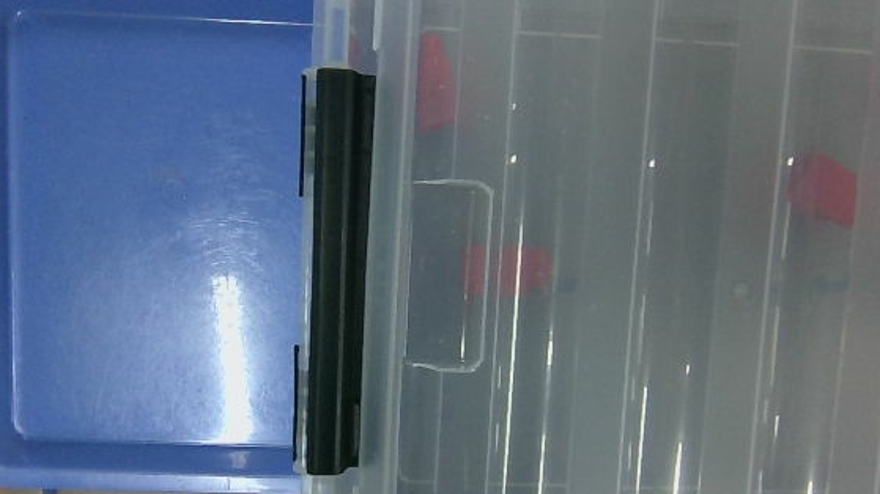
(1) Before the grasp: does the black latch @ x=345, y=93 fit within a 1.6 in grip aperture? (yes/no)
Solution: Yes.
